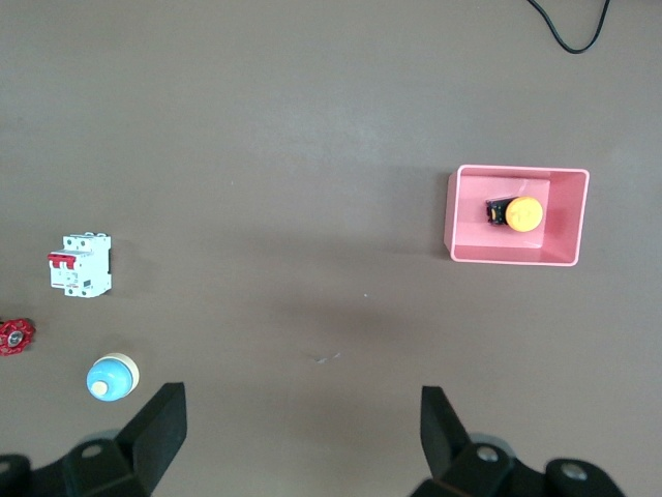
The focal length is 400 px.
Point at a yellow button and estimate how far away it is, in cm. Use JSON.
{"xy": [524, 209], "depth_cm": 43.2}
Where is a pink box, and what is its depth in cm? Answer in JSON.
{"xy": [472, 240], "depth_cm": 52.1}
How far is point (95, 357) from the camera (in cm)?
57.1
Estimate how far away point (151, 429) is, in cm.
12.1
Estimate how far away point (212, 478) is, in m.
0.595
